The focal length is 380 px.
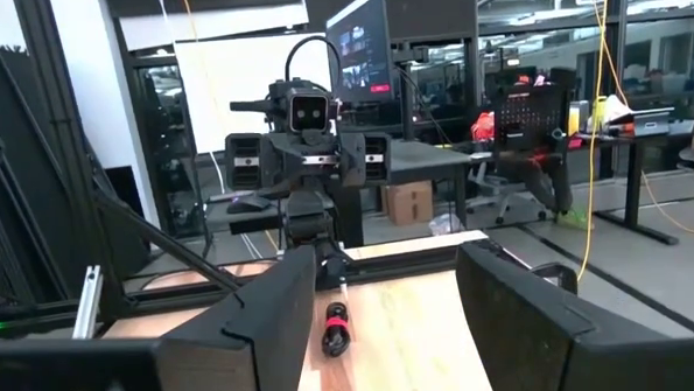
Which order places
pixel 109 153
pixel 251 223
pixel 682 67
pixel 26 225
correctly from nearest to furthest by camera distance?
pixel 251 223, pixel 26 225, pixel 109 153, pixel 682 67

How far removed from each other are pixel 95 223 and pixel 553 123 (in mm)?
2326

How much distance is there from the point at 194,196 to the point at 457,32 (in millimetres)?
2836

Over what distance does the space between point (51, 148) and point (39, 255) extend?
702 millimetres

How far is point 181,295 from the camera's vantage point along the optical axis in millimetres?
703

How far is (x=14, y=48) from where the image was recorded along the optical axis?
2479mm

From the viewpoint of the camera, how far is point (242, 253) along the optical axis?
9.628 feet

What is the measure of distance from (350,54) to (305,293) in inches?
50.42

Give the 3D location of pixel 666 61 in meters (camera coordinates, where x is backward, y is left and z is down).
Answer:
(-3.731, -3.264, -1.370)

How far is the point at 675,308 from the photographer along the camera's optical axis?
182.4cm

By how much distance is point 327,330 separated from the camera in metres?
0.540

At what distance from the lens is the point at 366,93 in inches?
46.88

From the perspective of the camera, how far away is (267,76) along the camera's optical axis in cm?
288.2

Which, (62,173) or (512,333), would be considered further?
(62,173)

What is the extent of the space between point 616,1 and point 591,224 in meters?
2.216

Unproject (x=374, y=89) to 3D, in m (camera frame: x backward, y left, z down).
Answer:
(-1.130, -0.085, -0.319)

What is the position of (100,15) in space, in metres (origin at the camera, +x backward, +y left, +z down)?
(-2.918, 1.905, -1.390)

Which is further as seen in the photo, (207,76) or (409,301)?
(207,76)

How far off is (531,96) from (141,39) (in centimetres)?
298.9

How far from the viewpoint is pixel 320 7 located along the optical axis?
3.067 meters

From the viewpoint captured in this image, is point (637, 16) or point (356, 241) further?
point (637, 16)

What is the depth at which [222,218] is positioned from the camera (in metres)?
1.019

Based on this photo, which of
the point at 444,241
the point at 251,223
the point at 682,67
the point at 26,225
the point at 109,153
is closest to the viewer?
the point at 444,241
